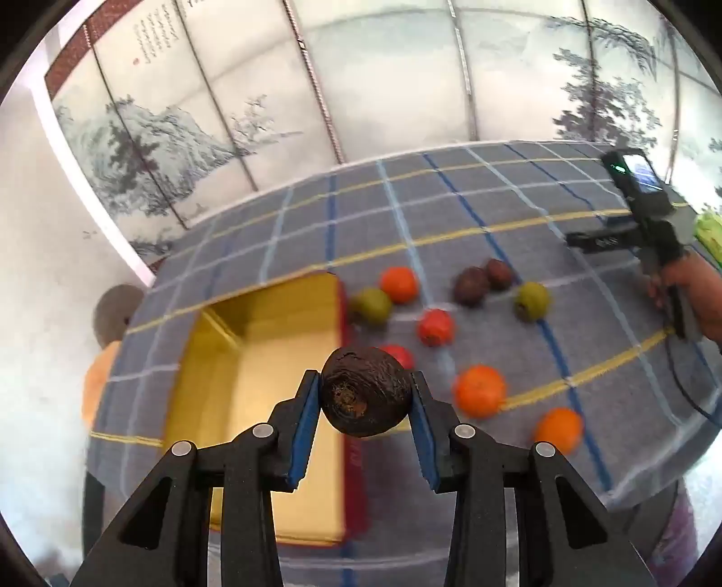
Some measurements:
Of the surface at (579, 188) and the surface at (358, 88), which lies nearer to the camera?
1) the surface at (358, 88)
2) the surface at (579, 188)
2
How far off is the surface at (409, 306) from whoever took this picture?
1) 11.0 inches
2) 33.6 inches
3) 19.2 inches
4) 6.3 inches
1
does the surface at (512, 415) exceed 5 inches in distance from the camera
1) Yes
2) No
1
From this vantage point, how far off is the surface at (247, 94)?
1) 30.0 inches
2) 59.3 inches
1
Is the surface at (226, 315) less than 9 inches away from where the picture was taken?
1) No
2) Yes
1
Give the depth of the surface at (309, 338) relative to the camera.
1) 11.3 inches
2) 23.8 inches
1
